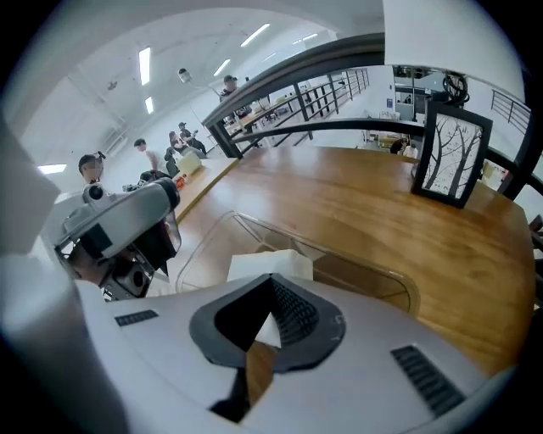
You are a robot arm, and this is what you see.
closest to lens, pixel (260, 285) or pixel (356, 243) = pixel (260, 285)
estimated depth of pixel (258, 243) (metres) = 0.245
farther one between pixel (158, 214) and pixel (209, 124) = pixel (209, 124)
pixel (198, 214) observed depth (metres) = 0.431
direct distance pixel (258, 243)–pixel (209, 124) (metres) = 0.965
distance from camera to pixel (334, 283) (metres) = 0.151
